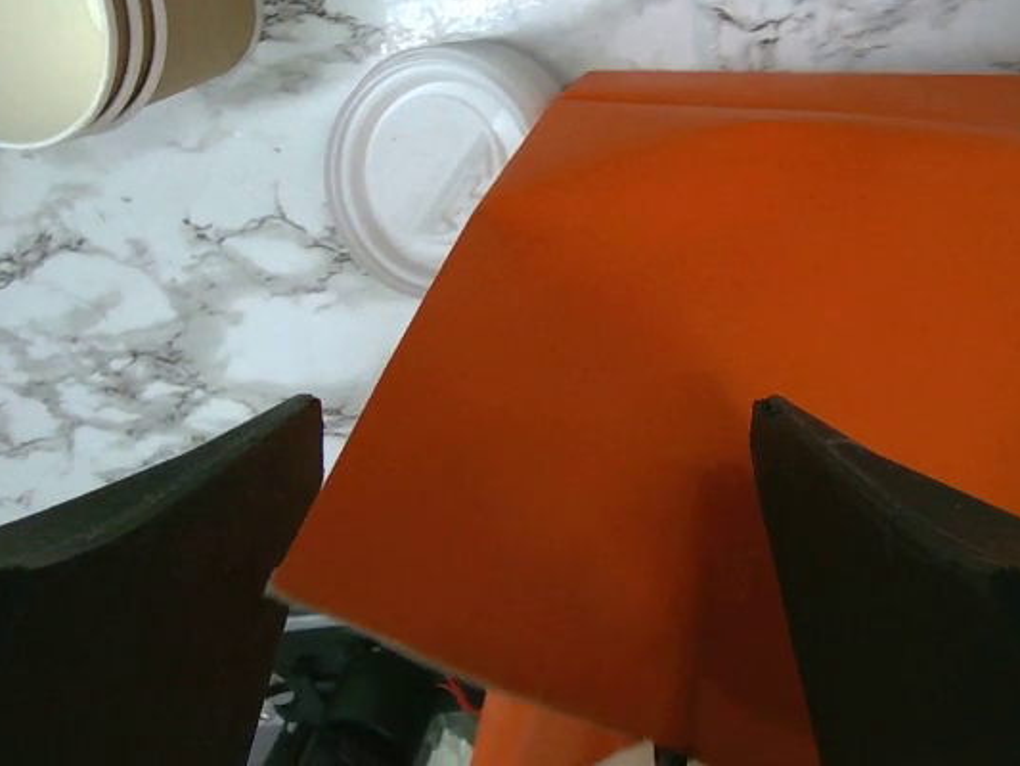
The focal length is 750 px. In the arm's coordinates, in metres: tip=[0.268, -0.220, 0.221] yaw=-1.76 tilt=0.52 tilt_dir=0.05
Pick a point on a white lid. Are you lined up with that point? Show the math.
White lid: pixel (435, 123)
Spot straight below the gripper: (541, 398)
Offset right in the image ≈ -0.070 m
Offset up in the image ≈ 0.035 m
Image right, in the arm's axes = (cos(yaw), sin(yaw)) = (cos(-1.76), sin(-1.76)) = (-0.188, -0.982)
Image up, in the arm's axes = (-sin(yaw), cos(yaw)) = (0.982, -0.188)
Move = offset right × image right + offset up × image up = -0.070 × (-0.188, -0.982) + 0.035 × (0.982, -0.188) = (0.048, 0.062) m
Target = tip + move = (0.268, -0.220) + (0.048, 0.062) = (0.316, -0.158) m
Length of the move = √(0.048² + 0.062²) = 0.078 m
Lined up (within 0.02 m)? 0.078 ≥ 0.02, so no
